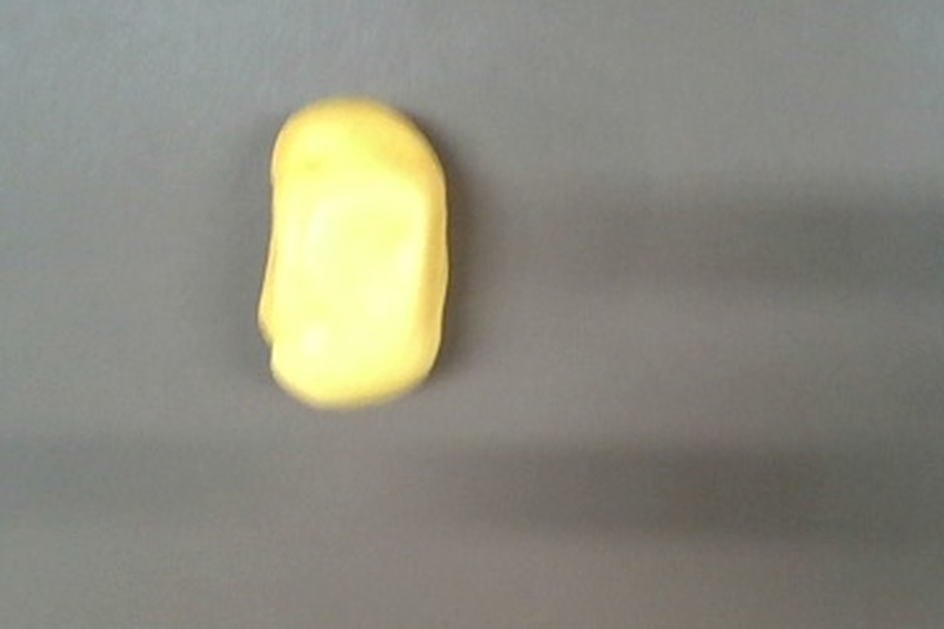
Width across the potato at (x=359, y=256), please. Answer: 0.052 metres.
